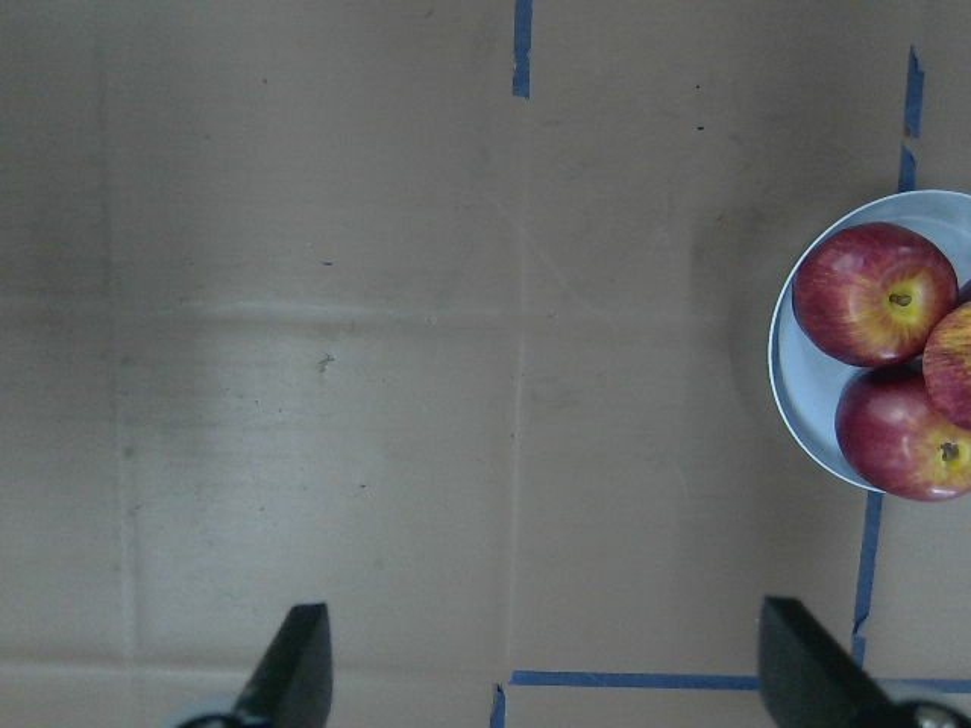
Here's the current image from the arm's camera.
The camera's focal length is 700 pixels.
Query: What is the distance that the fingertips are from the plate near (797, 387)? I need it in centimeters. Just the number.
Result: 32.6
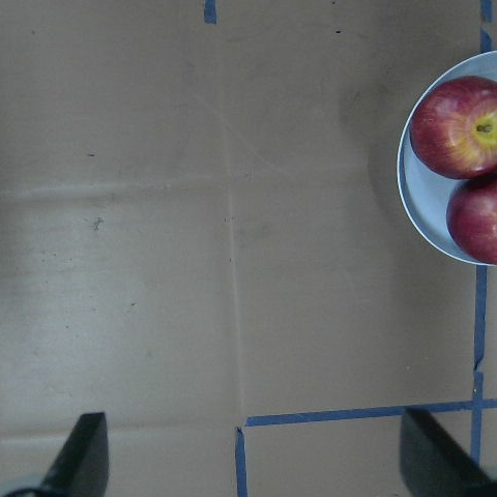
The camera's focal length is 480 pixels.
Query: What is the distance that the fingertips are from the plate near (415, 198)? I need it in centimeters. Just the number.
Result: 32.7
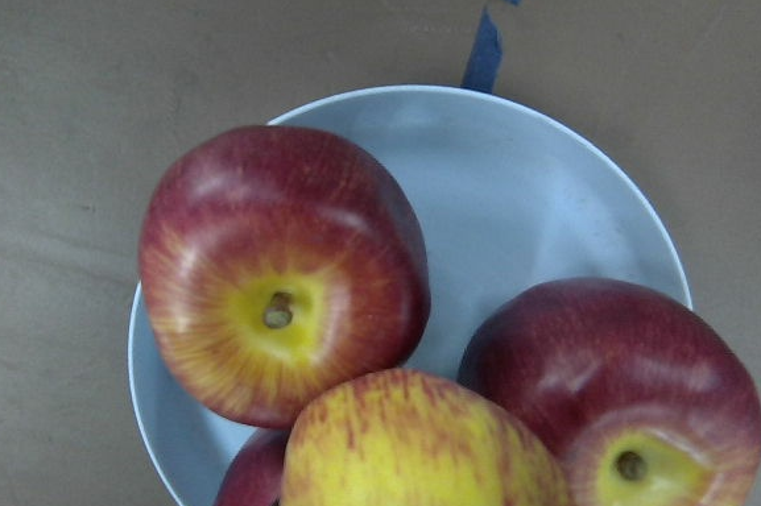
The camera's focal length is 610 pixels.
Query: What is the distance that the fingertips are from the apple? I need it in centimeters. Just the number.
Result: 6.3
